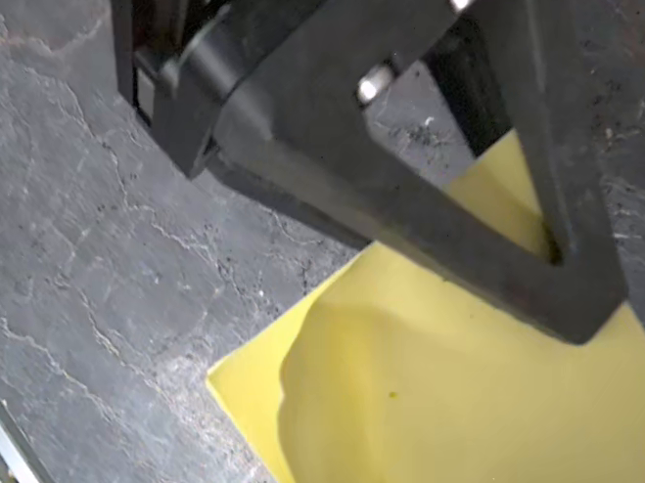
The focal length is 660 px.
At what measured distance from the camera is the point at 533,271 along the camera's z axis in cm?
12.5

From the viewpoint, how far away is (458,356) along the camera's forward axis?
128 mm

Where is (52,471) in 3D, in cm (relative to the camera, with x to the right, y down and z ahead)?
(-13.1, 10.4, 30.2)

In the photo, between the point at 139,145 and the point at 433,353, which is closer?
the point at 433,353

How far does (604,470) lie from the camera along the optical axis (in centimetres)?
13.5

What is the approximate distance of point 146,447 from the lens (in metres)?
0.29

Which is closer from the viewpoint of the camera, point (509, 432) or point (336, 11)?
point (336, 11)

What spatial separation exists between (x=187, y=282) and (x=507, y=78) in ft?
0.66

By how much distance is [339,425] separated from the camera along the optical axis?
0.12 meters

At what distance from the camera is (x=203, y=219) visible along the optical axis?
0.978 ft

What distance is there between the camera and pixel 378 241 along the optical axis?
0.415 ft

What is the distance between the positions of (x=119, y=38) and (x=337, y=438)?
7.9 cm

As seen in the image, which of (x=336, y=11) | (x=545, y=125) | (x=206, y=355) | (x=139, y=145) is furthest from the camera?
(x=139, y=145)

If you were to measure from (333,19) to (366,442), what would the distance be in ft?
0.23

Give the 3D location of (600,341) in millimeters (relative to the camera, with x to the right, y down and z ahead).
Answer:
(55, 19, 136)

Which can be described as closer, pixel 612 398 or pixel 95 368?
pixel 612 398

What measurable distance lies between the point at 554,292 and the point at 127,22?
0.293 ft

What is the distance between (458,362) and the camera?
5.05 inches

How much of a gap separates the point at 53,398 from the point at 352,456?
0.23m

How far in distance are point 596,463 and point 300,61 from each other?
9.5 centimetres

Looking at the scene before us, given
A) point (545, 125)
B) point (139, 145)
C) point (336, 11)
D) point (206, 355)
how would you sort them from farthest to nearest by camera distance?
point (139, 145) → point (206, 355) → point (545, 125) → point (336, 11)

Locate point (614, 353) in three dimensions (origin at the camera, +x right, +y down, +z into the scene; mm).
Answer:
(59, 22, 137)

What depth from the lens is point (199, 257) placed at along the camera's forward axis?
29.6 centimetres
